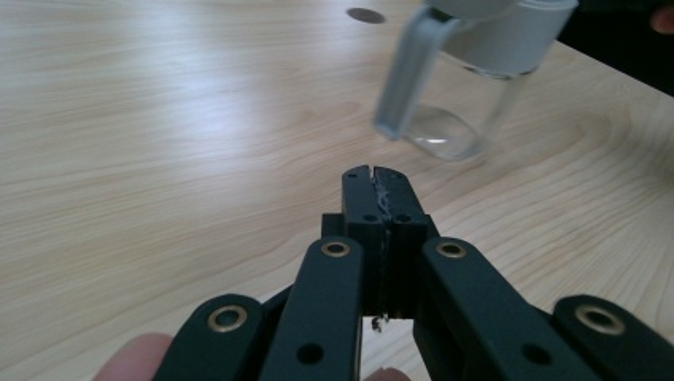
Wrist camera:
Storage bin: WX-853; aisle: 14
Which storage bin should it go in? It should go in storage bin WX-853.
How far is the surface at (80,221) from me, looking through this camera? It's roughly 0.159m from the lens.
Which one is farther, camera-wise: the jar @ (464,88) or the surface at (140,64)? Farther: the jar @ (464,88)
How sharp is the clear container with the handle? Somewhat blurry
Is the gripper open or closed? It is closed.
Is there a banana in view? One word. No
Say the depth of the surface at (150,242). I'd say 0.158m.
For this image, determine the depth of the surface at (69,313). 0.131m, roughly.
